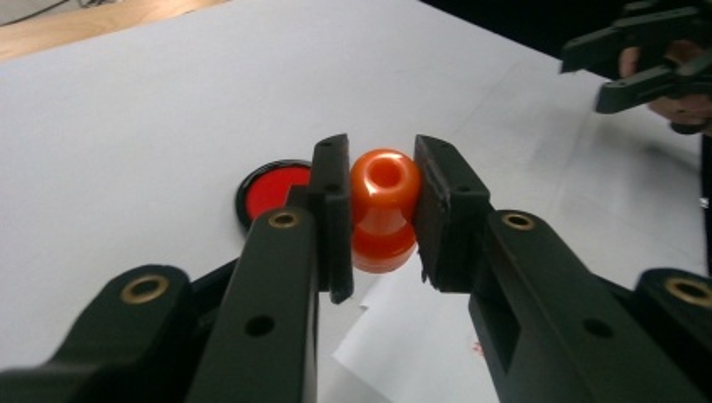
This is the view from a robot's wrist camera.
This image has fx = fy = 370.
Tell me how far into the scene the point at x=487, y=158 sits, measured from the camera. 29.3 cm
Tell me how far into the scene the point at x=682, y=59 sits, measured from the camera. 28.6 cm
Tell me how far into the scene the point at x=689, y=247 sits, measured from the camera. 26.5 cm
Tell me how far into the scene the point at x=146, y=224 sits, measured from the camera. 20.1 cm
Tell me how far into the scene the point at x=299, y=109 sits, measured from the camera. 29.2 cm
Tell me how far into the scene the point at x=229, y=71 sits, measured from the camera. 31.1 cm
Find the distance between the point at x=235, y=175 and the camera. 23.5 cm
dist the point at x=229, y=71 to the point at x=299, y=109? 7.7 cm
